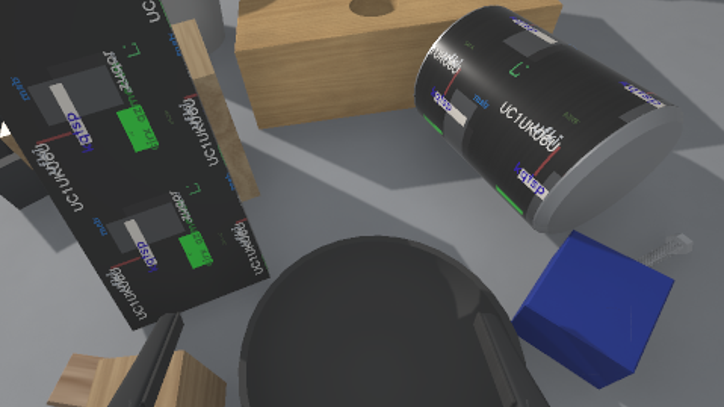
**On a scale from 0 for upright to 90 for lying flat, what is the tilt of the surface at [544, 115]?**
50 deg

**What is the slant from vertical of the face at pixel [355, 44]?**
0 deg

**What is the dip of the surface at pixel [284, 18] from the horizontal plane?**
0 deg

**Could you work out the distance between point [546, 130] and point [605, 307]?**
7.5 centimetres

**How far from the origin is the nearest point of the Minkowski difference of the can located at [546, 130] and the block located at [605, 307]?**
0.7 centimetres

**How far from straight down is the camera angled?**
38 deg

